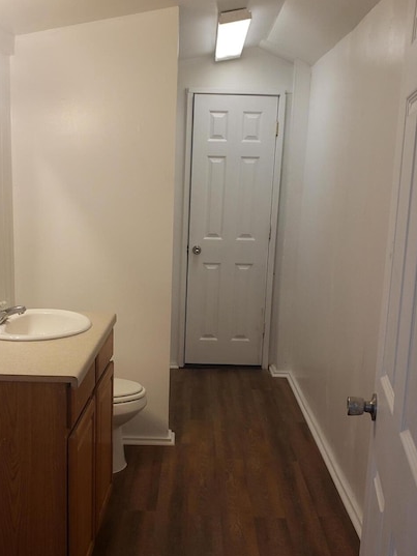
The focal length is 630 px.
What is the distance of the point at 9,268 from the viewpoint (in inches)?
120

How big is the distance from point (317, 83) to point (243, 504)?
8.87 ft

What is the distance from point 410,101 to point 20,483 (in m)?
1.41

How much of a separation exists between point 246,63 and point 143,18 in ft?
5.19

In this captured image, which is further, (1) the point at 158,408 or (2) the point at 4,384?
(1) the point at 158,408

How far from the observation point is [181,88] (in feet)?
14.7

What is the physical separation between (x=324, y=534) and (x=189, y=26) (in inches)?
104

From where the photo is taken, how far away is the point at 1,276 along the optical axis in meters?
2.92

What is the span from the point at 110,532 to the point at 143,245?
141 cm

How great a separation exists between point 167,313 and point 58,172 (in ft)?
2.99

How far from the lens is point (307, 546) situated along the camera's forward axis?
2464 millimetres

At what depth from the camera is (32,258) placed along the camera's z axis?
317cm

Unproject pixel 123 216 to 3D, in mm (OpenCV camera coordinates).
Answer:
(-434, -310, 3180)

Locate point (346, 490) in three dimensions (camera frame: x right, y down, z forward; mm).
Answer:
(617, 956, 2830)

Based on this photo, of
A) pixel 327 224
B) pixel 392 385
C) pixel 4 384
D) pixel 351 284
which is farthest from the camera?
pixel 327 224

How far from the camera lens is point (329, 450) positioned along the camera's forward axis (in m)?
3.24

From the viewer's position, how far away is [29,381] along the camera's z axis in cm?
172

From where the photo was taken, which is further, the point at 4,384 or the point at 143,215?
the point at 143,215

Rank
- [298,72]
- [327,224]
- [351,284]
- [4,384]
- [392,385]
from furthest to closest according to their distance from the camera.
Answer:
[298,72] > [327,224] > [351,284] > [4,384] > [392,385]

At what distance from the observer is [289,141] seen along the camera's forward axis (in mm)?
4539

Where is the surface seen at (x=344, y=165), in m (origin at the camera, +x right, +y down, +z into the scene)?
(0.69, -0.57, 3.28)

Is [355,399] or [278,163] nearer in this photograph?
[355,399]

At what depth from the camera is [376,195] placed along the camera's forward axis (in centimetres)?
265
